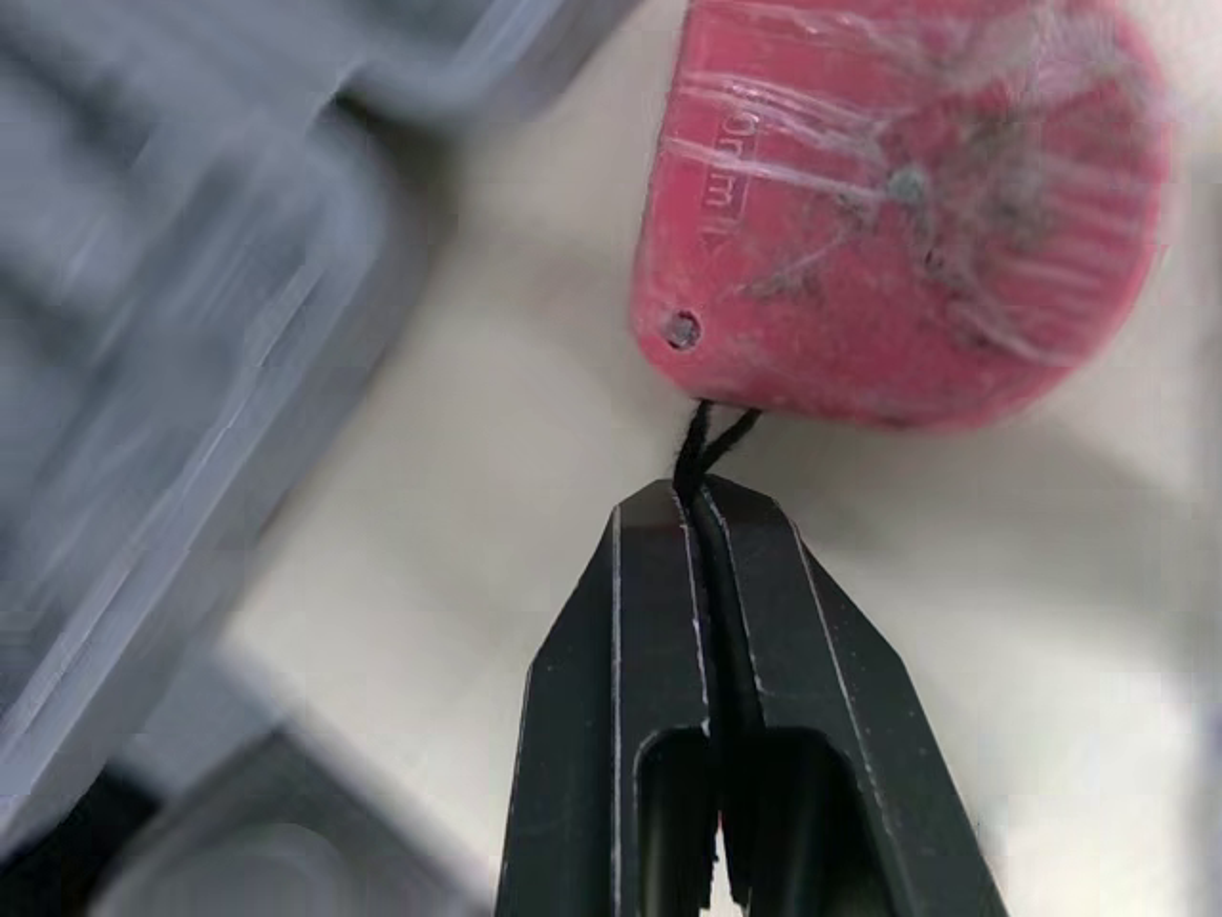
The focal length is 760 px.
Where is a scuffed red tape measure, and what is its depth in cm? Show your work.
Pixel: (902, 218)
Edge pixels: (646, 213), (1158, 213)
Span in the image = 1158 − 646 = 512 px
Real span ≈ 5.0 cm
Distance from the camera = focal length × real span ÷ span in the image = 760 × 5.0 ÷ 512 = 7.4 cm
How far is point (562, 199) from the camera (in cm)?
10.5
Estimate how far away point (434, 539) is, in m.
0.112
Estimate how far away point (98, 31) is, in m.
0.108
